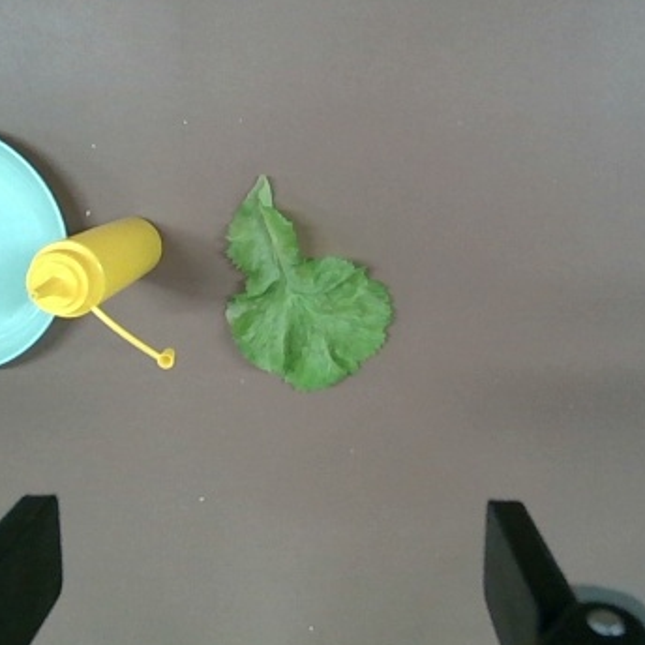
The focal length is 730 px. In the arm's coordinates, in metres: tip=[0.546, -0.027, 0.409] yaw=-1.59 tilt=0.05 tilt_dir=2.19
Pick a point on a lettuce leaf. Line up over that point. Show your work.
Lettuce leaf: pixel (310, 312)
Where the gripper would land: (331, 251)
Gap right in the image ≈ -0.016 m
Gap up in the image ≈ -0.047 m
Image right, in the arm's axes = (cos(yaw), sin(yaw)) = (cos(-1.59), sin(-1.59)) = (-0.019, -1.000)
Image up, in the arm's axes = (-sin(yaw), cos(yaw)) = (1.000, -0.019)
Move = gap right * image right + gap up * image up = -0.016 * (-0.019, -1.000) + (-0.047) * (1.000, -0.019) = (-0.047, 0.017) m
Goal = tip + move = (0.546, -0.027) + (-0.047, 0.017) = (0.499, -0.010) m
Length of the move = sqrt((-0.047)^2 + 0.017^2) = 0.050 m
Lined up to begin with (within 0.02 m)? 0.050 >= 0.02, so no
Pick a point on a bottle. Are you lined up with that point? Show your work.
Bottle: pixel (98, 265)
Where the gripper would land: (331, 251)
Gap right in the image ≈ -0.137 m
Gap up in the image ≈ 0.012 m
Image right, in the arm's axes = (cos(yaw), sin(yaw)) = (cos(-1.59), sin(-1.59)) = (-0.019, -1.000)
Image up, in the arm's axes = (-sin(yaw), cos(yaw)) = (1.000, -0.019)
Move = gap right * image right + gap up * image up = -0.137 * (-0.019, -1.000) + 0.012 * (1.000, -0.019) = (0.015, 0.137) m
Goal = tip + move = (0.546, -0.027) + (0.015, 0.137) = (0.561, 0.110) m
Length of the move = sqrt(0.015^2 + 0.137^2) = 0.138 m
Lined up (within 0.02 m)? 0.138 >= 0.02, so no
